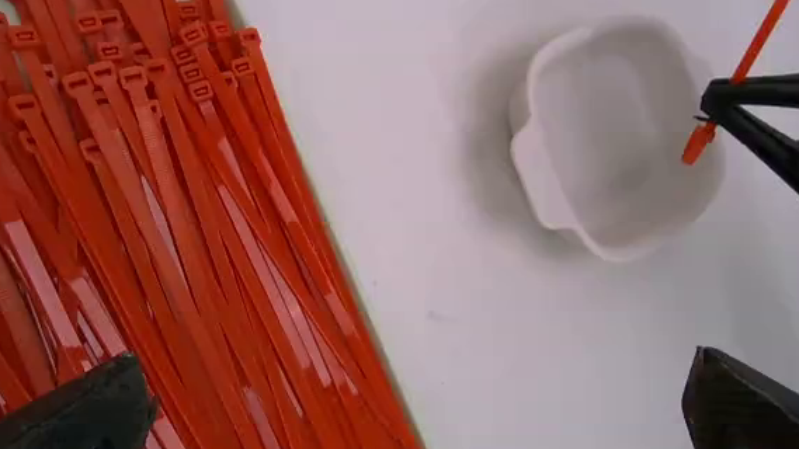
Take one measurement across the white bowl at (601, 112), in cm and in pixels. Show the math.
Actual span ≈ 15.3 cm
Opposite edges: (596, 24), (633, 259)
Span in pixels = √((633 − 596)² + (259 − 24)²) = 238 px
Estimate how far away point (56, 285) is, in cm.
19.5
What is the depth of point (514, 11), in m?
0.375
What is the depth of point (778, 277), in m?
0.507
